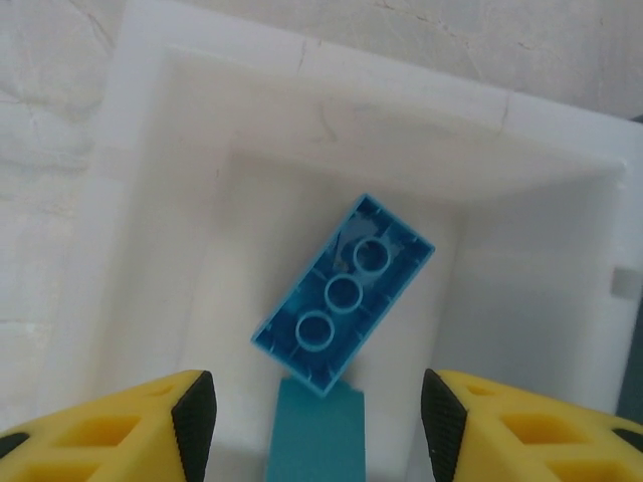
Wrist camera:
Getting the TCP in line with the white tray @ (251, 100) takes 1.6 cm left and 6.2 cm up.
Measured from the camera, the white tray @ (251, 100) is 9.2 cm away.
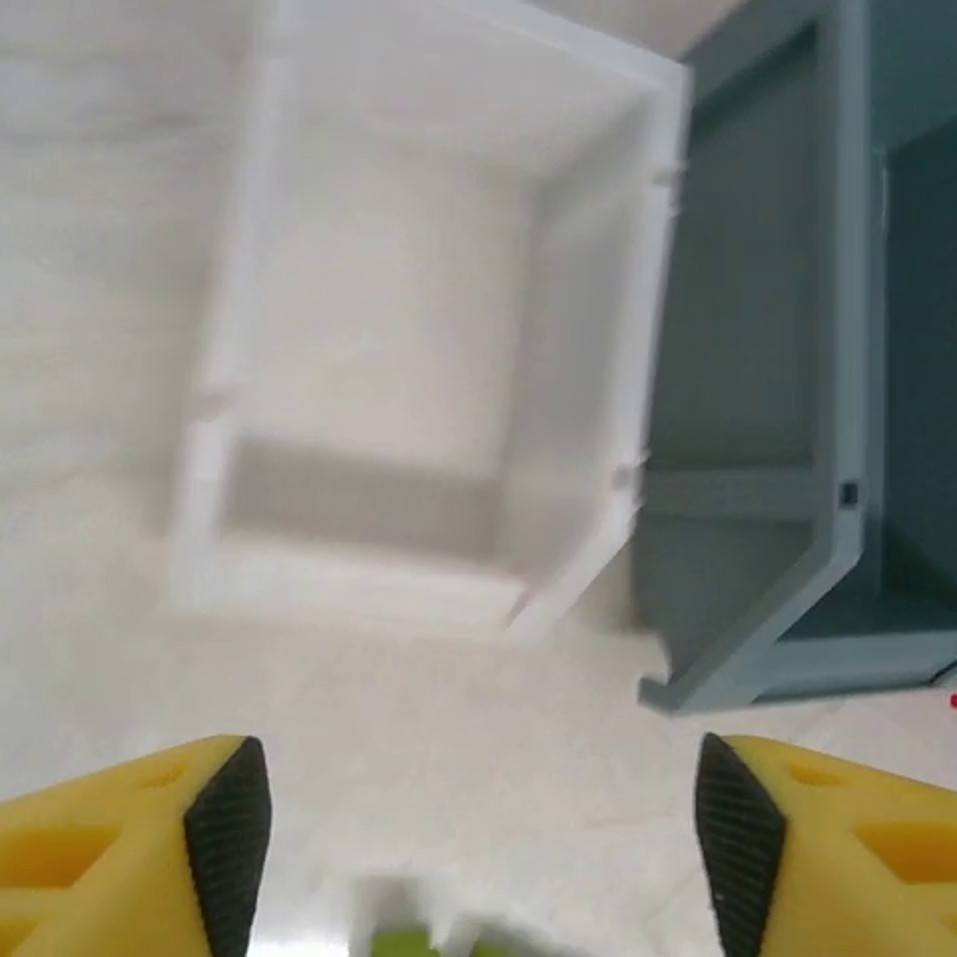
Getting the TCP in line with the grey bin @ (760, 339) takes 8.6 cm right and 0.7 cm up.
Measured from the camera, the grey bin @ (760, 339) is 23.7 cm away.
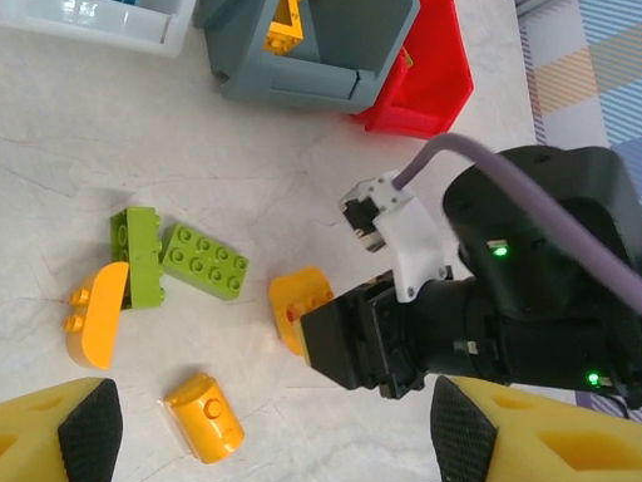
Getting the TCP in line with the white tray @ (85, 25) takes 12.0 cm left and 4.5 cm up.
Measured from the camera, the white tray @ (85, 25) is 31.3 cm away.
